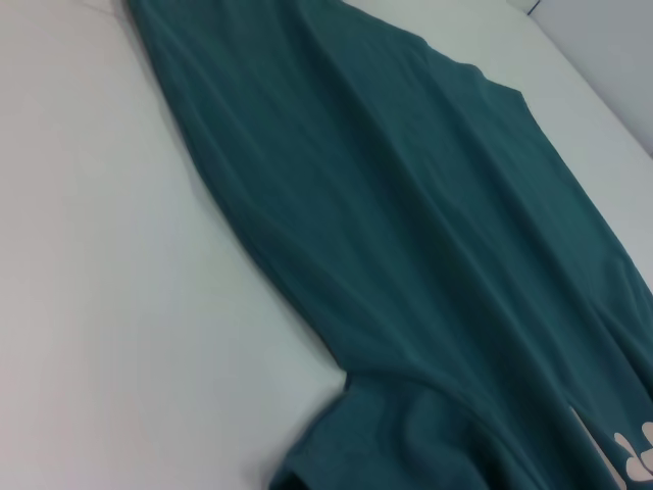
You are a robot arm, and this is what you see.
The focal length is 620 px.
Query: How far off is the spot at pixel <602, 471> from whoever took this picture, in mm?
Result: 311 mm
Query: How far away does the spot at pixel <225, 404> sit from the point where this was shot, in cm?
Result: 22.9 cm
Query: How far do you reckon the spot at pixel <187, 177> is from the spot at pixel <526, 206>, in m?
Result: 0.318 m
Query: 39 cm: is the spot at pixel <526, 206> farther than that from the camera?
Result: yes
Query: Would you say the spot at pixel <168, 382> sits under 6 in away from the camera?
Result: no
